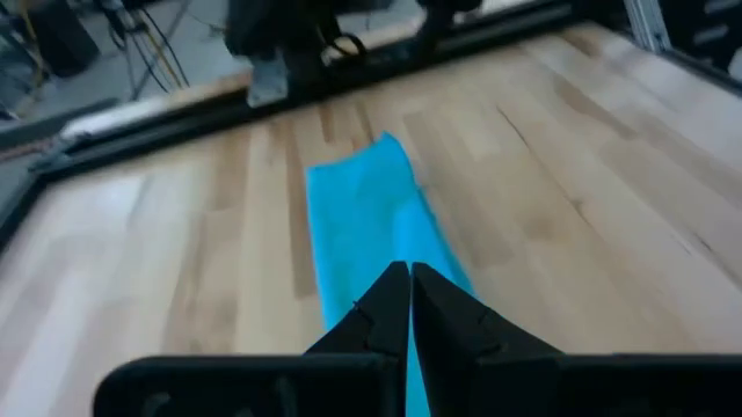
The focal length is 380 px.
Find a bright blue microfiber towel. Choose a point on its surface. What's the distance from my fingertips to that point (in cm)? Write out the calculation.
Where the fingertips would meet: at (409, 277), depth ≈ 11.0 cm
Bright blue microfiber towel: at (372, 220), depth ≈ 30.2 cm
Ahead = object depth − fingertip depth = 30.2 − 11.0 = 19.2 cm
Right of the fingertips ≈ -1.1 cm
Down from the fingertips ≈ -1.2 cm
Total distance = √(ahead² + right² + down²) = √(19.2² + (-1.1)² + (-1.2)²) = 19.3 cm
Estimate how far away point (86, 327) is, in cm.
30.1
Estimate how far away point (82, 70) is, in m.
3.43
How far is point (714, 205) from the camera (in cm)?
25.5
